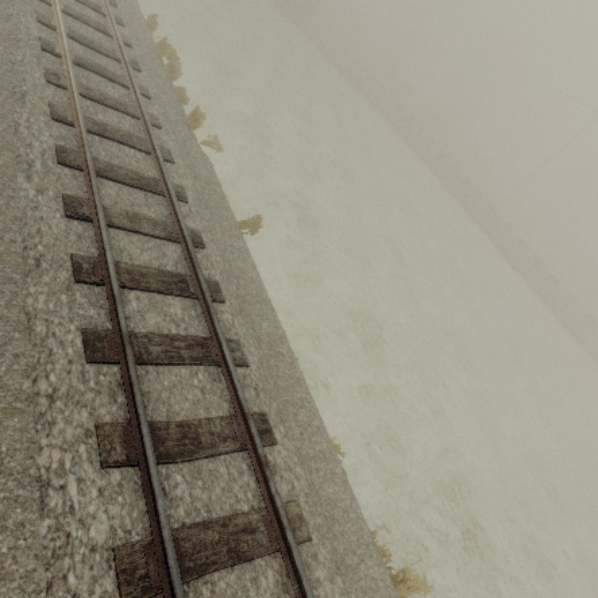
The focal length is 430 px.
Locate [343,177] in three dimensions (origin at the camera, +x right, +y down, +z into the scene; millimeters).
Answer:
(2338, -6153, 22443)

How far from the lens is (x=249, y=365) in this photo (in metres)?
7.29

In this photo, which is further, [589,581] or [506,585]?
[589,581]

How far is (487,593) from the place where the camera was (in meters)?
8.39

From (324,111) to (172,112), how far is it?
19199mm

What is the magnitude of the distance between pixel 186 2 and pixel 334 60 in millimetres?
19995

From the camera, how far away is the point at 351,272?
50.6 feet

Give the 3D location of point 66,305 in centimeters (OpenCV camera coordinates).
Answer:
(-315, 11, 602)

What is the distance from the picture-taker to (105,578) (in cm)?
413

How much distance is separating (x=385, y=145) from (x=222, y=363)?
31.4 m

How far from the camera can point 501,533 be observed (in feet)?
32.8

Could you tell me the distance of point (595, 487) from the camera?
1482 cm

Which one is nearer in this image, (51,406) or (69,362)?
(51,406)

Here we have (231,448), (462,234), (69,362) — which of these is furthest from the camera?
(462,234)

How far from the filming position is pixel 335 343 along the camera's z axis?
11688 mm

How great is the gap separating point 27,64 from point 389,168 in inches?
940

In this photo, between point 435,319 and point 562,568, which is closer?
point 562,568

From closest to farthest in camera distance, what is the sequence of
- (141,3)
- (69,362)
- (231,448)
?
(69,362) → (231,448) → (141,3)

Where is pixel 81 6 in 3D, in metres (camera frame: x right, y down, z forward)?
(-6.26, -8.44, 13.33)

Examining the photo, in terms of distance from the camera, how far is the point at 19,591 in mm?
3834

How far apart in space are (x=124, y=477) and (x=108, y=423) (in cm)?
67

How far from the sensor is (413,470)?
981cm
